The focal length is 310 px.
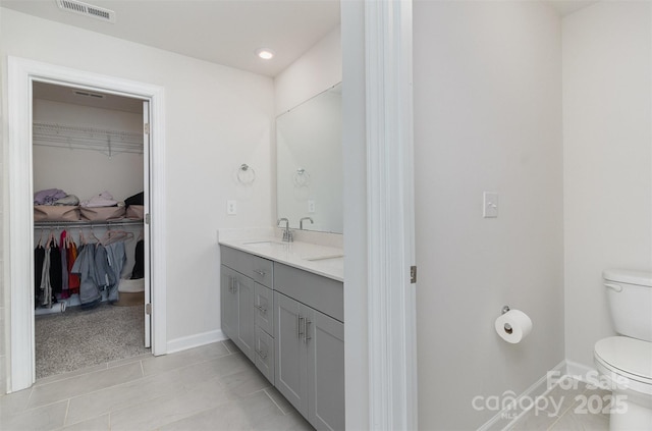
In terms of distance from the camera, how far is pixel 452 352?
1226 mm

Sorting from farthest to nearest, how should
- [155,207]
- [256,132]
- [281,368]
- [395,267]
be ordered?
1. [256,132]
2. [155,207]
3. [281,368]
4. [395,267]

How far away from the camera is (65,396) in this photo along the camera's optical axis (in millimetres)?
1860

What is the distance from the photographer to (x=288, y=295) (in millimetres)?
1634

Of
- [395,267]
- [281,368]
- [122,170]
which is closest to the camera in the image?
[395,267]

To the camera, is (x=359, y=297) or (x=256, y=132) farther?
(x=256, y=132)

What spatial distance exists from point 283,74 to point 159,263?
74.7 inches

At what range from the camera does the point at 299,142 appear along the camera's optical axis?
8.61 feet

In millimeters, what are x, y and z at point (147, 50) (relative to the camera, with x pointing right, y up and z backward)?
(-1351, 1247, -2359)

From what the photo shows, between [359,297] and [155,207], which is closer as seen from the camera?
[359,297]

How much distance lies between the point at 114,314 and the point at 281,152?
2505 millimetres

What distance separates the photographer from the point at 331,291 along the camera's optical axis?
4.33ft

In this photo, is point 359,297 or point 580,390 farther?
point 580,390

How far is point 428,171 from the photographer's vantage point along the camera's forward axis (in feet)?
3.70

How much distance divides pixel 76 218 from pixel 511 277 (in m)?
4.15

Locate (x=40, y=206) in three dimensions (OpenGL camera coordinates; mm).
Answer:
(-2945, 94, -3219)

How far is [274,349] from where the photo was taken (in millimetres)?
1783

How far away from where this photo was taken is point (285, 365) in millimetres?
1668

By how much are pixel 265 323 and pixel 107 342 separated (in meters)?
1.65

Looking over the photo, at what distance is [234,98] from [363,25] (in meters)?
1.99

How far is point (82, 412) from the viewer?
172 cm

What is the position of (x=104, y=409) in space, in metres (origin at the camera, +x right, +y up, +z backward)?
(-1.24, -1.08, -1.75)

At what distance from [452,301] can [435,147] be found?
23.6 inches
